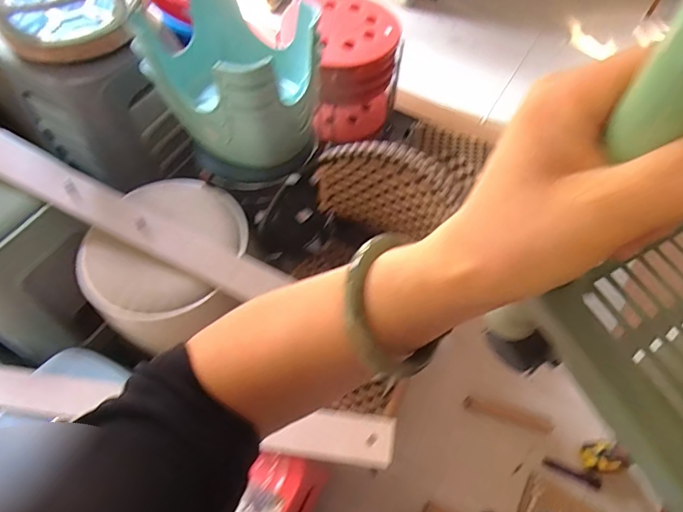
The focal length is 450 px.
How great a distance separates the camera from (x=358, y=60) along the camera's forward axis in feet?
3.632

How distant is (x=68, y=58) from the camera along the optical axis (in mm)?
904

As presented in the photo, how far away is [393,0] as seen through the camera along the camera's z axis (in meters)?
2.361

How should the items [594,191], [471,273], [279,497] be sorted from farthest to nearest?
[279,497] → [471,273] → [594,191]

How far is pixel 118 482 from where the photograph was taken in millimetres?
239

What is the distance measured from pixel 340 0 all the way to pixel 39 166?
84.7 cm

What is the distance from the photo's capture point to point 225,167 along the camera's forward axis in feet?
3.354

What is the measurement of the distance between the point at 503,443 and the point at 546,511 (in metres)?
0.195

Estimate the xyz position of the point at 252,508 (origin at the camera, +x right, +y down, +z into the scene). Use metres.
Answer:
(-0.148, 0.425, 0.791)

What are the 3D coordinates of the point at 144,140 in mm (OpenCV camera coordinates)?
(-464, -277, 1091)

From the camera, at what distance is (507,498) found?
1252mm

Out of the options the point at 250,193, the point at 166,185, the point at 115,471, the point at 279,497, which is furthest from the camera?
the point at 250,193

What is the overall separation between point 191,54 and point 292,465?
2.786 feet

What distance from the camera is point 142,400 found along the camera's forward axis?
24.6cm

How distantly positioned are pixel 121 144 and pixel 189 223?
1.094 feet

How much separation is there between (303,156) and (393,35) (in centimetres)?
41.6

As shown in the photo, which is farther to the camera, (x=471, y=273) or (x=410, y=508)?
(x=410, y=508)

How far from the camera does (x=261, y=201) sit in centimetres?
109.9

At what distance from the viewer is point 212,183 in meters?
0.980

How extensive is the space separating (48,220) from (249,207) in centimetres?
40.0

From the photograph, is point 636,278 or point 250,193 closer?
point 636,278

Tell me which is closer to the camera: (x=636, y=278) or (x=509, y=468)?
(x=636, y=278)

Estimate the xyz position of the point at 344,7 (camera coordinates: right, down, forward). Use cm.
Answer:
(0.9, -68.0, 120.6)
